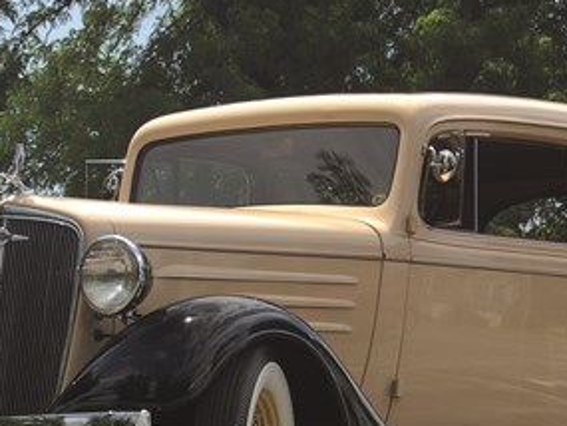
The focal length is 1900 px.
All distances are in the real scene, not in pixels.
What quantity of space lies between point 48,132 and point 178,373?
22.4 m

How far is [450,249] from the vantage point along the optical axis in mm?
8810

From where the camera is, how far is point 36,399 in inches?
292

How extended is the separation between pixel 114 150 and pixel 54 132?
228 cm

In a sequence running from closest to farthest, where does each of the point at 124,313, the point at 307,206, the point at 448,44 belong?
the point at 124,313
the point at 307,206
the point at 448,44

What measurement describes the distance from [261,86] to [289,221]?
20.0 meters

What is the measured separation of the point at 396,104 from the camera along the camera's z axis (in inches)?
354

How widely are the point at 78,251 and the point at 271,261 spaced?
1.03 m

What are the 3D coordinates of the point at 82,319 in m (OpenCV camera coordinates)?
(-0.79, 0.42, 7.42)

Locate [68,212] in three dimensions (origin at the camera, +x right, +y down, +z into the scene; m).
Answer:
(-0.85, 0.00, 7.53)

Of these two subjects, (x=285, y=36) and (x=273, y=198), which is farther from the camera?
(x=285, y=36)

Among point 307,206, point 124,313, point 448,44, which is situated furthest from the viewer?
point 448,44

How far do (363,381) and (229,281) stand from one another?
2.93 feet

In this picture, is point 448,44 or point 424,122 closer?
point 424,122

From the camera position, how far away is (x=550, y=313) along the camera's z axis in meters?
9.33

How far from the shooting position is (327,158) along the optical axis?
9045 millimetres

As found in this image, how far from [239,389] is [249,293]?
3.70 ft

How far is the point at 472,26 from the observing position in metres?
27.1

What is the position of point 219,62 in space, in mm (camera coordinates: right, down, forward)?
(-921, -2169, 27450)

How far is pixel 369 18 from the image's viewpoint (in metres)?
29.3

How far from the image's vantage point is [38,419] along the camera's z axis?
22.2ft

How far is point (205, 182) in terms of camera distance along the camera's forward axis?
30.5ft

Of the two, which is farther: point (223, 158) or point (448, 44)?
point (448, 44)
